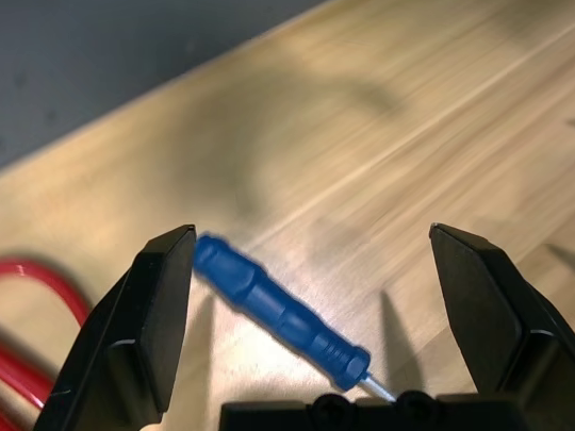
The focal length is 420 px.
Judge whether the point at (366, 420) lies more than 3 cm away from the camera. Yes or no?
yes
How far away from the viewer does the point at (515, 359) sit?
8.2 cm
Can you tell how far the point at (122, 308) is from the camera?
8.3 cm
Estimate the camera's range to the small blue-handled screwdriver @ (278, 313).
17.3 cm
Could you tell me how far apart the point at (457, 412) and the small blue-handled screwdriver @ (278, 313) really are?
11.6 cm
